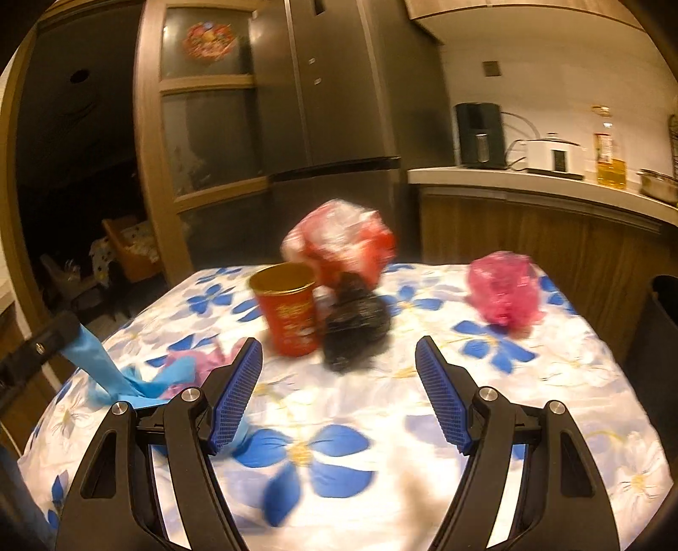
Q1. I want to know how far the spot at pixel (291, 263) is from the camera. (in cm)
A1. about 27.1cm

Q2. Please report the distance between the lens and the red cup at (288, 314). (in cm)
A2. about 23.5cm

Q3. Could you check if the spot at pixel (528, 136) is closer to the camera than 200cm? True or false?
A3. true

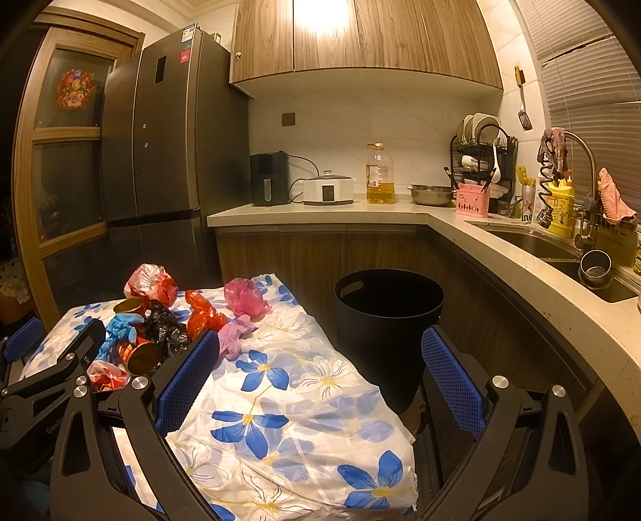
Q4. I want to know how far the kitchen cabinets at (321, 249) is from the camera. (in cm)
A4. about 105.0cm

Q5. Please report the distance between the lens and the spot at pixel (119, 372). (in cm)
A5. about 26.4cm

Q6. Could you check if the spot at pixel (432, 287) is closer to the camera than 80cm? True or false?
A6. true

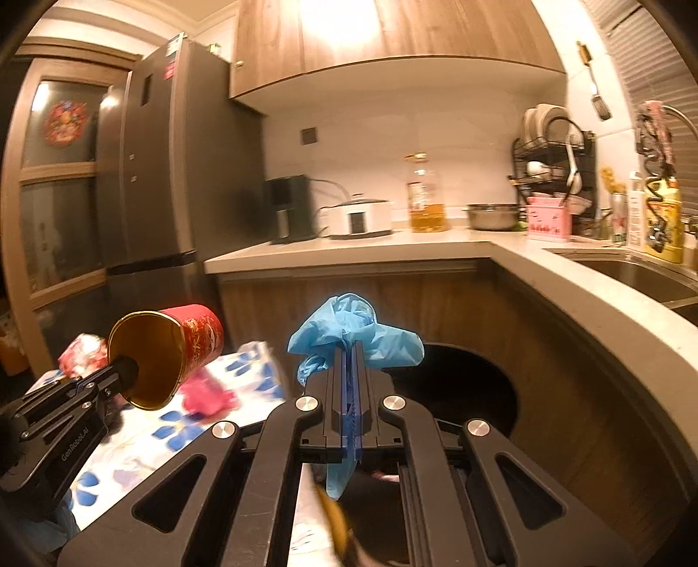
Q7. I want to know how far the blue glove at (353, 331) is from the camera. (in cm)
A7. about 12.2cm

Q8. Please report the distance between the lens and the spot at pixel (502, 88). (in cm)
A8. about 91.1cm

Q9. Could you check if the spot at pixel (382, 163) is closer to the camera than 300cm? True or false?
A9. true

